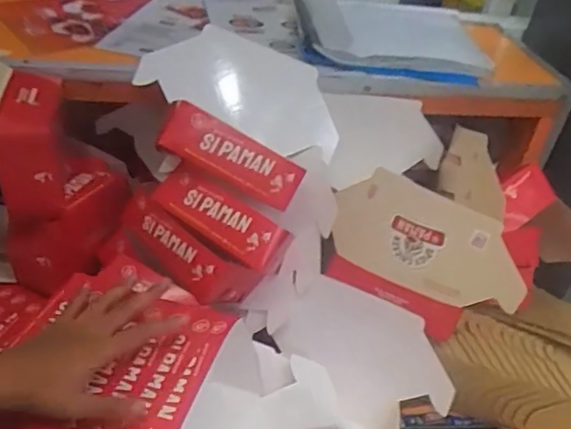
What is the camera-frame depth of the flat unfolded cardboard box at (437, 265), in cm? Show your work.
Opposite edges: (335, 201), (527, 291)
Real size across the line of sight ≈ 26.2 cm
Size in pixels = √((527 - 335)² + (291 - 201)²) = 212 px
Focal length ≈ 580 px
Distance from the camera = focal length · real size / size in pixels = 580 · 26.2 / 212 = 71.7 cm
